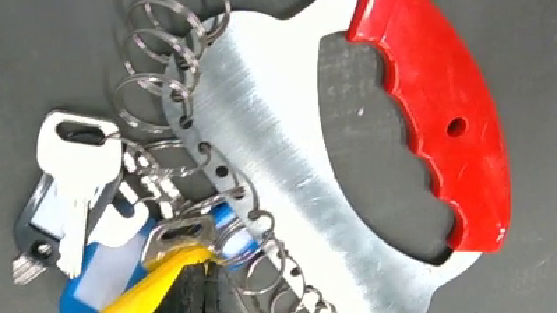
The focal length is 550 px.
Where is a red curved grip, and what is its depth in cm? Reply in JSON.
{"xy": [434, 80], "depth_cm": 16.8}
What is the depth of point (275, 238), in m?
0.19
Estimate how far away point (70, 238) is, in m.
0.17
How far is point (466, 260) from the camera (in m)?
0.21
